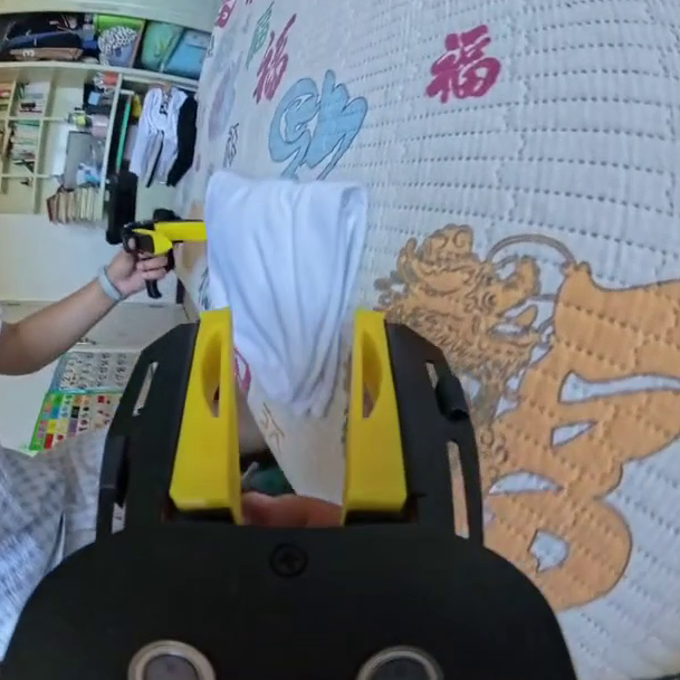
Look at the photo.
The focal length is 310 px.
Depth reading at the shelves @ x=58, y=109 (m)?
The camera is separated from the shelves @ x=58, y=109 by 1.317 metres.

